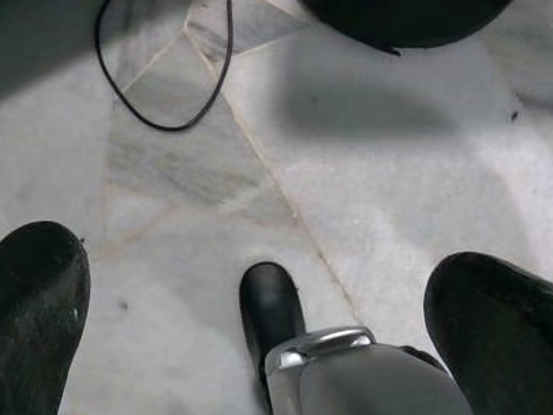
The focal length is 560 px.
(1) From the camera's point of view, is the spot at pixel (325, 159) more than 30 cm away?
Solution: yes
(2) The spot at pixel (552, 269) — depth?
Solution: Roughly 65.9 cm from the viewpoint.
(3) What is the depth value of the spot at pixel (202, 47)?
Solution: The camera is 65.0 cm from the spot at pixel (202, 47).
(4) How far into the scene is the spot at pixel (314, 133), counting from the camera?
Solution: 65.0 cm or so.
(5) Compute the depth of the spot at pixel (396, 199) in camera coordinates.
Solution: 65.1 cm or so.
